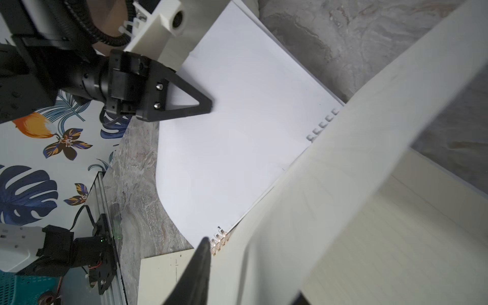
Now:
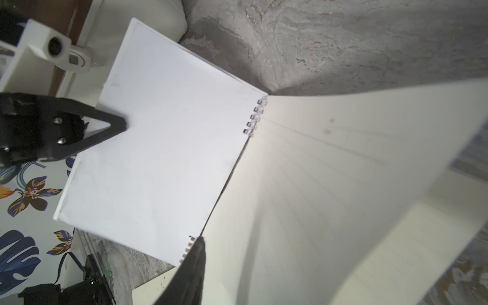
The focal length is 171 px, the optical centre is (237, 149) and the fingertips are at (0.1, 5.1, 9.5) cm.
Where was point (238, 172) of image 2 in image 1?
[286, 177]
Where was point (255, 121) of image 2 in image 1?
[322, 129]
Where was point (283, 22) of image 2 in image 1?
[375, 30]
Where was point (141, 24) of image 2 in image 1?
[238, 6]
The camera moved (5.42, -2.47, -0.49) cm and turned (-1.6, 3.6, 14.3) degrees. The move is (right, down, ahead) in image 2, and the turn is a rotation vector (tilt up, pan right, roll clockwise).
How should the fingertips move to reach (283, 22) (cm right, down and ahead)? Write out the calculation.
In image 1: (375, 30)
Lens distortion: small
Corrected for the turn = (375, 30) rotated by (1.6, -3.6, -14.3) degrees = (328, -1)
Parallax in x = 328 - 283 = 45 px
Pixels from centre = 328 - 237 = 91 px
Depth = (focal length * move right - pixels from centre * move ahead) / parallax = (171 * 5.42 - 91 * (-0.49)) / 45 = (926.82 - (-44.59)) / 45 = 971.41 / 45 = 21.6 cm
Right of the camera: about 5.9 cm
Down from the camera: about -15.0 cm
From the fingertips = (right, down, depth) - fingertips = (5.9, -15.0, 21.6) - (0.1, 5.1, 9.5) = (5.8, -20.1, 12.1) cm
If I closed now, would that point be between the fingertips? no
